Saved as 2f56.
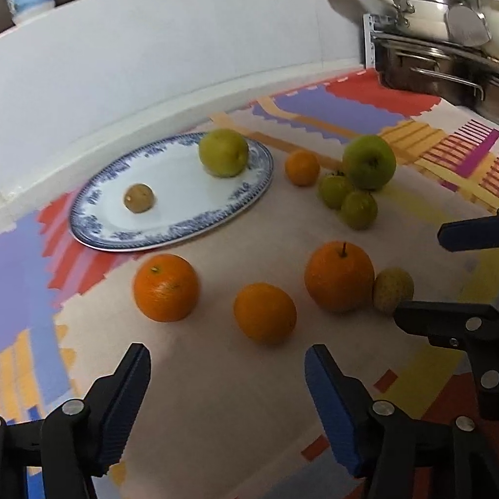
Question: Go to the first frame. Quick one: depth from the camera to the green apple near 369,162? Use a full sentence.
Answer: The depth of the green apple near 369,162 is 22.0 cm.

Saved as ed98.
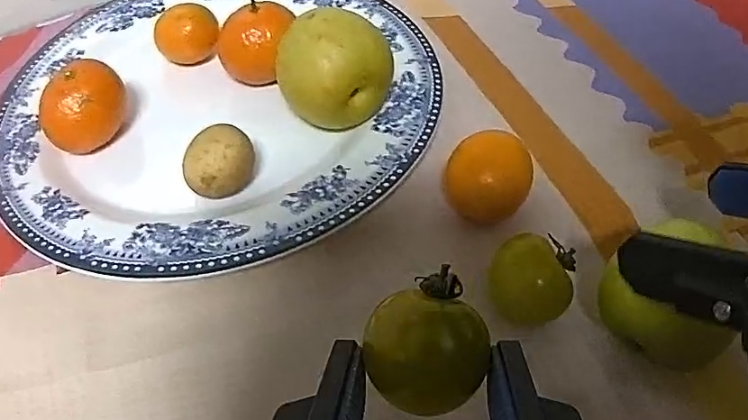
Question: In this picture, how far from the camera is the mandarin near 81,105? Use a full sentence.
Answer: The estimated depth of the mandarin near 81,105 from the camera is 19.4 cm.

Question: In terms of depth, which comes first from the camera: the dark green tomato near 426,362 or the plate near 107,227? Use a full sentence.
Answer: Comparing the dark green tomato near 426,362 with the plate near 107,227, the nearer to the camera is the dark green tomato.

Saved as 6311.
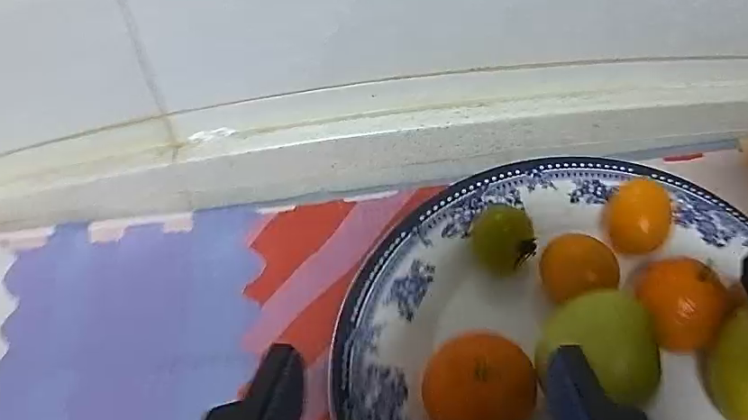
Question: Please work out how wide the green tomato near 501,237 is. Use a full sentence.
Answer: From the image, the width of the green tomato near 501,237 is estimated at 2.9 cm.

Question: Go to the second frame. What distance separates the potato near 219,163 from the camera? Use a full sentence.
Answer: The picture puts the potato near 219,163 at a depth of 18.8 cm.

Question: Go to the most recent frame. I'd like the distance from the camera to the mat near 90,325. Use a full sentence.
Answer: The mat near 90,325 lies at roughly 23.5 cm from the camera.

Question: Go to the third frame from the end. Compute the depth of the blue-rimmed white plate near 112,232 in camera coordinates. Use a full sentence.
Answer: The distance between the camera and the blue-rimmed white plate near 112,232 comes out to 25.2 cm.

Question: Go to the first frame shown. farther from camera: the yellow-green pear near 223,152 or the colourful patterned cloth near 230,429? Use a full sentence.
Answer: Comparing how far the yellow-green pear near 223,152 and the colourful patterned cloth near 230,429 are from the camera, the farther is the yellow-green pear.

